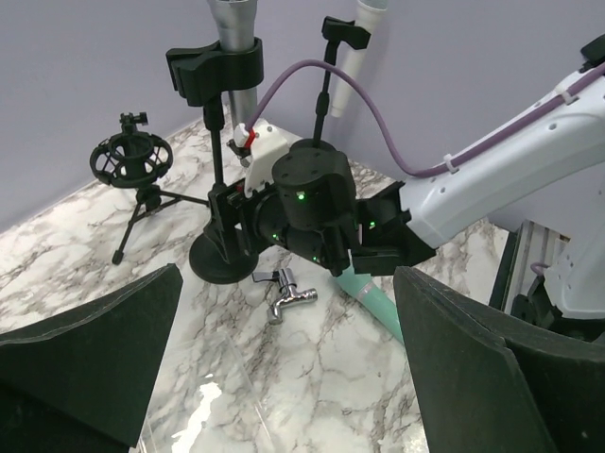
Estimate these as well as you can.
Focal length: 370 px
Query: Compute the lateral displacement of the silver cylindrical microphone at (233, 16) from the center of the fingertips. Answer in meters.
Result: Left: 0.060 m.
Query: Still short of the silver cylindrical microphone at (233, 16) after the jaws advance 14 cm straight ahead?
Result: Yes.
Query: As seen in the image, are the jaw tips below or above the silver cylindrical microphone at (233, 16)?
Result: Below.
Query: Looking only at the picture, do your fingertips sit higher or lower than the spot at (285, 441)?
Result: Higher.
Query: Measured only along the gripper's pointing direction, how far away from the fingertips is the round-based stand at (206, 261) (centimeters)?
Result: Roughly 24.9 cm.
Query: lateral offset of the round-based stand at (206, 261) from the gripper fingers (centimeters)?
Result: Left: 14.6 cm.
